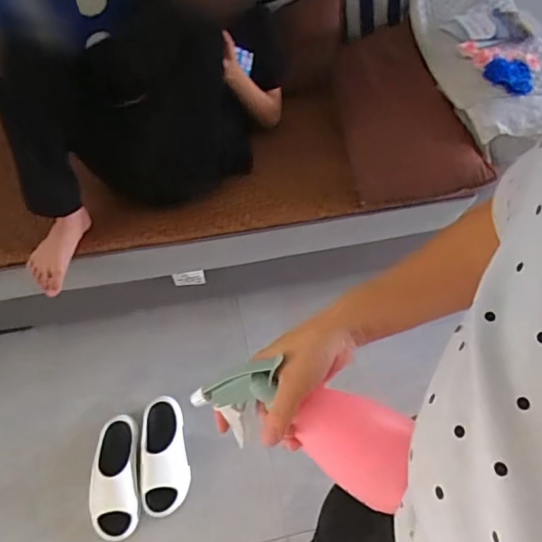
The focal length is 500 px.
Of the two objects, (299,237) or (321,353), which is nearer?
(321,353)

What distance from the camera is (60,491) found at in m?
1.20

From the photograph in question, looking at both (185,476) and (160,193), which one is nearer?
(185,476)

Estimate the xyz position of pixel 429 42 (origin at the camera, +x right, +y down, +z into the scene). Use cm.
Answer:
(43.3, -62.5, 136.3)

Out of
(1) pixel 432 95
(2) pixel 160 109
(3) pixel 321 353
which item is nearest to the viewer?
(3) pixel 321 353

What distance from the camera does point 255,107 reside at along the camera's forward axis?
4.326 ft

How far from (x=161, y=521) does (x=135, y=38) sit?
1059 mm

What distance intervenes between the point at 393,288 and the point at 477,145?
3.176 feet

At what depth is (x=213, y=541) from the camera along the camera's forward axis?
1.15 meters

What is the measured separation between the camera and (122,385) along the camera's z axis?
1290 mm

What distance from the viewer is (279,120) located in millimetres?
1422

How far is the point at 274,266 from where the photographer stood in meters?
1.36

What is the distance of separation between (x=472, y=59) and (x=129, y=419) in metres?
1.27

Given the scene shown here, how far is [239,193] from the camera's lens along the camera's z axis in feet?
4.08

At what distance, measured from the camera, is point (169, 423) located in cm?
125.2

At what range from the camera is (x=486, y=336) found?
0.758 feet

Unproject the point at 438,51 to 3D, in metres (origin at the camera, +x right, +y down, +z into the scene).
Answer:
(0.451, -0.591, 1.342)

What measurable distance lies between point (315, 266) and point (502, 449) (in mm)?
1162

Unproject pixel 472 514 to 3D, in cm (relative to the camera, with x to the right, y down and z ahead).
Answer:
(8.4, 10.2, 20.9)

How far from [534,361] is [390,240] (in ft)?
3.83

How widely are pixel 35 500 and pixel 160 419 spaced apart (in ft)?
1.10

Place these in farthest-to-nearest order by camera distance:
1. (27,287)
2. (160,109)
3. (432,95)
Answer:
(432,95)
(160,109)
(27,287)

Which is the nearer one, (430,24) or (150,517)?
(150,517)
